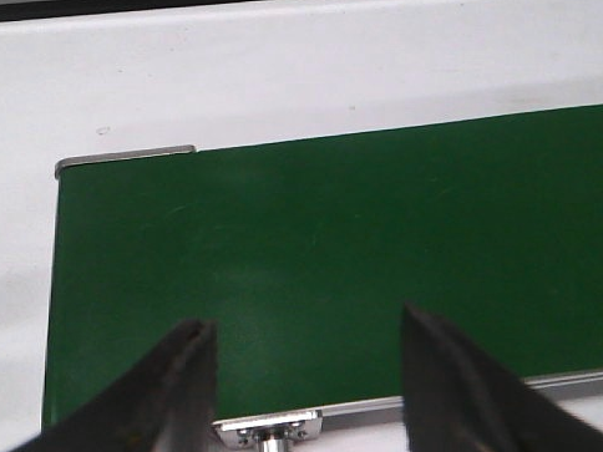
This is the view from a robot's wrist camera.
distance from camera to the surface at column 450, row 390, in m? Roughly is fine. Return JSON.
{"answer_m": 0.10}
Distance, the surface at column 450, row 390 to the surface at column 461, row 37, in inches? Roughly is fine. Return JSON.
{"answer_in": 17}
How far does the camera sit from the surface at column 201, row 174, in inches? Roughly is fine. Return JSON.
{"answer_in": 13}
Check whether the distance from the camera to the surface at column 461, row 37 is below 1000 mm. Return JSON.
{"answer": true}
